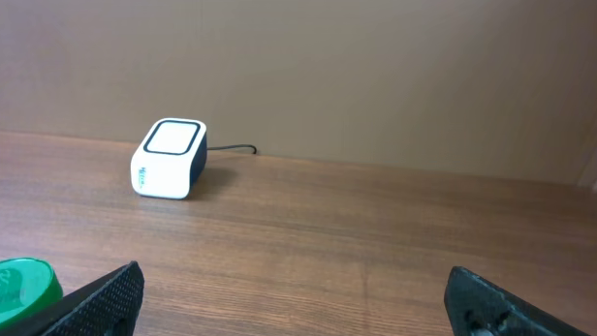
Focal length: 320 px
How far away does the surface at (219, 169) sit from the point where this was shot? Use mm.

Around 569 millimetres.

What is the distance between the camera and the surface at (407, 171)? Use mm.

Close to 625 millimetres.

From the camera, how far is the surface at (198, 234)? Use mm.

402 millimetres, roughly.

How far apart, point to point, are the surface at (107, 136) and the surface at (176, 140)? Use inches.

About 11 inches apart.

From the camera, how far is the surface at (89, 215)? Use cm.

The surface at (89, 215) sits about 42 centimetres away.

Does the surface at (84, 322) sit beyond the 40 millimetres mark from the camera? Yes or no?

Yes

